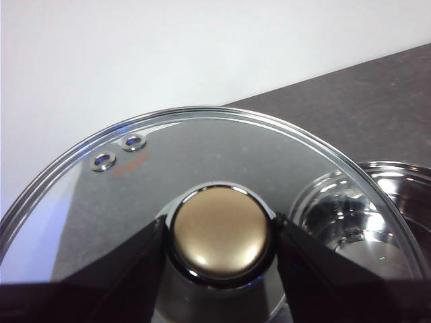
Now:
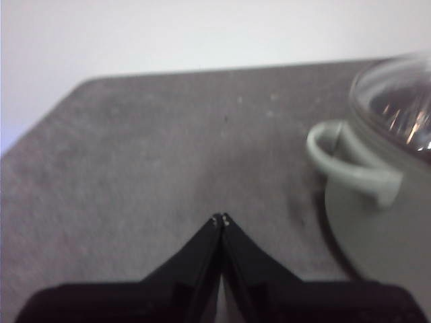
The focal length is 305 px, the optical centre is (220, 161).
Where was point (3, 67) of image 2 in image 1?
[19, 162]
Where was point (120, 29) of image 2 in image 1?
[110, 112]
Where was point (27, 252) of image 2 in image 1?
out of view
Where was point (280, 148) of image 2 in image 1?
hidden
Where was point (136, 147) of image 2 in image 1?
hidden
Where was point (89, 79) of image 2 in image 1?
hidden
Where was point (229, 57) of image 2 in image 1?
hidden
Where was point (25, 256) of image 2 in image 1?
out of view
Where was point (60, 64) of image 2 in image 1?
[66, 149]
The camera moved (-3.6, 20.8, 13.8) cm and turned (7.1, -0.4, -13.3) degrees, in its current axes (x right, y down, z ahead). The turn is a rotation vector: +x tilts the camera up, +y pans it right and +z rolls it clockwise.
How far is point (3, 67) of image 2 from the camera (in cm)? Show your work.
Match in image 1: (19, 162)
Lens distortion: small
With the camera's turn undone = (19, 162) rotated by (-7.1, 0.4, 13.3) degrees = (23, 154)
Parallax in y = 154 - 67 = 87 px
Pixels from centre = 154 - 161 = -7 px
Depth = (focal length * move down - pixels from centre * move ahead) / parallax = (305 * 20.8 - (-7) * 13.8) / 87 = (6344 - (-96.6)) / 87 = 6440.6 / 87 = 74.0 cm
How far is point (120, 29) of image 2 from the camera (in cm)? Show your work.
Match in image 1: (110, 112)
Lens distortion: small
With the camera's turn undone = (110, 112) rotated by (-7.1, 0.4, 13.3) degrees = (124, 127)
Parallax in y = 127 - 29 = 98 px
Pixels from centre = 127 - 161 = -34 px
Depth = (focal length * move down - pixels from centre * move ahead) / parallax = (305 * 20.8 - (-34) * 13.8) / 98 = (6344 - (-469.2)) / 98 = 6813.2 / 98 = 69.5 cm
